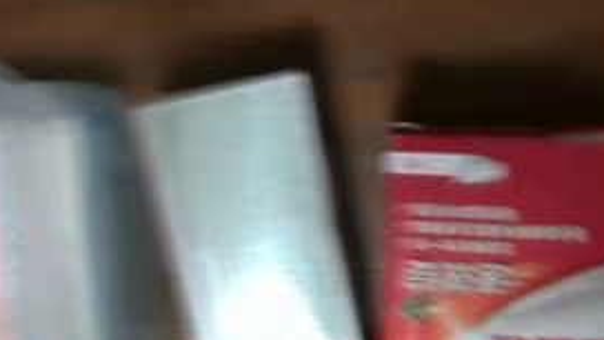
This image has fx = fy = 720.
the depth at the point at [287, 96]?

20.7 centimeters.

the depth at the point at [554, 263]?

19.8 centimeters.

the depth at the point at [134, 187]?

24.2 centimeters.

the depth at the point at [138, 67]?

23.5 centimeters.

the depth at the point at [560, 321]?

20.1 centimeters.

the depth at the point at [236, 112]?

20.9 centimeters.

